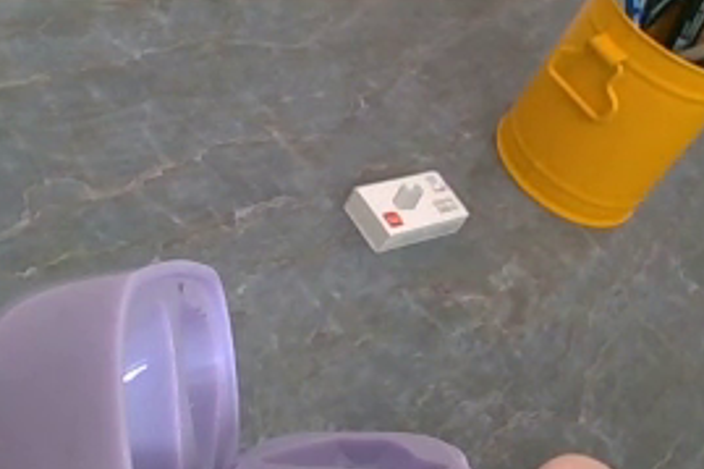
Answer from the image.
**Jaw opening for the yellow pencil cup, in centimeters? A rough figure will do. Return JSON.**
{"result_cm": 9}

**Estimate depth: the yellow pencil cup. I need it in centimeters. A rough figure will do. Return JSON.**
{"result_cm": 51}

**Tell me the distance from the viewpoint to the small white box. I need it in centimeters. A rough figure will do. Return JSON.**
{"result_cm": 49}

